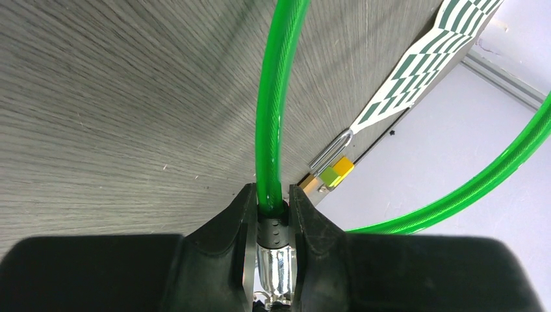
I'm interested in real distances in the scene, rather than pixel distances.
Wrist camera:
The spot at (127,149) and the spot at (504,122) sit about 85.8 centimeters from each other.
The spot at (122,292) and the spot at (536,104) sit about 91.3 centimeters from each other.
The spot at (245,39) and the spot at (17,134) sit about 9.1 centimeters from each other.
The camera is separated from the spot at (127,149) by 12.4 centimeters.
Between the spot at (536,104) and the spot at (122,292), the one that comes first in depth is the spot at (122,292).
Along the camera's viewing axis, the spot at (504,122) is 69.2 centimeters out.
